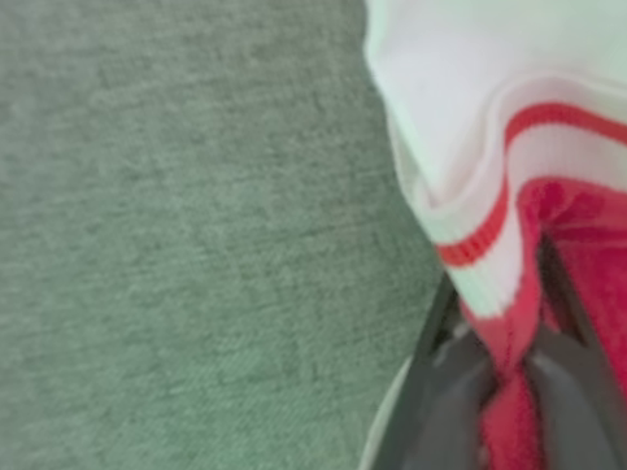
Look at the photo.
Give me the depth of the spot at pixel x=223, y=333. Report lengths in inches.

4.2

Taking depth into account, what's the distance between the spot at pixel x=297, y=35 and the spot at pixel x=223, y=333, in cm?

4.6

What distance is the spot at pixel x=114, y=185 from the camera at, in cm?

9.9

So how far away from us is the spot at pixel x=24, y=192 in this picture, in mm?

101

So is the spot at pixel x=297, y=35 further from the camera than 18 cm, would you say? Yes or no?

No

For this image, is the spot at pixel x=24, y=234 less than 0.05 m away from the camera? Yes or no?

No

